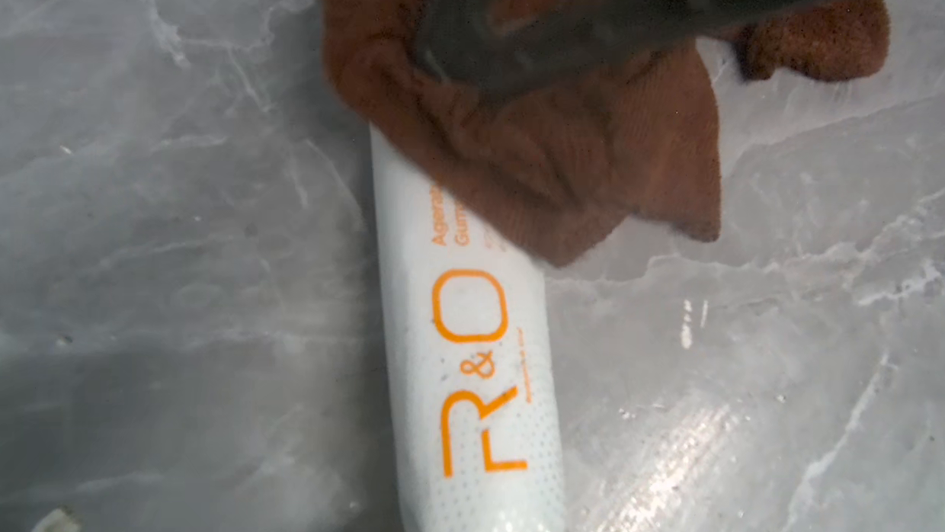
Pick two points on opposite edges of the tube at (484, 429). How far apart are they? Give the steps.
Actual size ≈ 3.1 cm
Opposite edges: (394, 437), (557, 424)
Size in the image = √((557 - 394)² + (437 - 424)²) = 164 px
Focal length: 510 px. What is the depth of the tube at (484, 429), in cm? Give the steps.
Depth = focal length × actual size / size in the image = 510 × 3.1 / 164 = 9.6 cm
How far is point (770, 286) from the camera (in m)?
0.143
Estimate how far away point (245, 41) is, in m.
0.132
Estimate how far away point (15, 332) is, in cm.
10.8
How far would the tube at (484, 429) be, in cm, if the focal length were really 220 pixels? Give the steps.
Depth = focal length × actual size / size in the image = 220 × 3.1 / 164 = 4.2 cm
